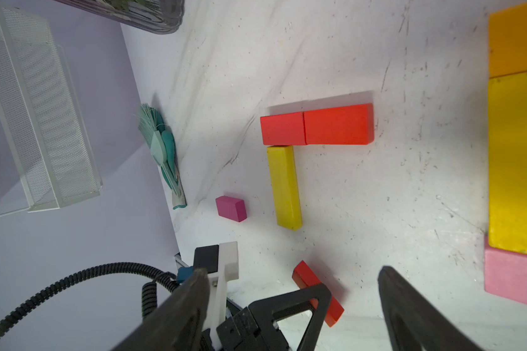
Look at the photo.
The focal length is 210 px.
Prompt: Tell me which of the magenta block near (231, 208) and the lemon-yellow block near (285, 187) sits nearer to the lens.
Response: lemon-yellow block

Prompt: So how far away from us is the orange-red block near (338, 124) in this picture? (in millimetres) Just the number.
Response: 173

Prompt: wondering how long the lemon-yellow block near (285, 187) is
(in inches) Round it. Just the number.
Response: 4

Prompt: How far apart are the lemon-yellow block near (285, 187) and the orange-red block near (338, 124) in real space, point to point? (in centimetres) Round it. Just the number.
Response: 9

